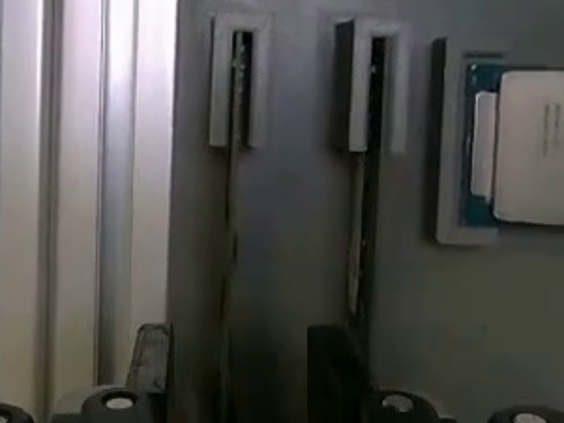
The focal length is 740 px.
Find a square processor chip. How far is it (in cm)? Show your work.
Position in the image: (555, 145)
Edge pixels: (557, 225), (561, 70)
Apparent size = √((561 − 557)² + (225 − 70)²) = 155 px
True size ≈ 4.3 cm
Depth = focal length × true size / apparent size = 740 × 4.3 / 155 = 20.5 cm
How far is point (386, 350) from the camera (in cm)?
21.5
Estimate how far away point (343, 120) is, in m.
0.20
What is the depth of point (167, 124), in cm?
22.1
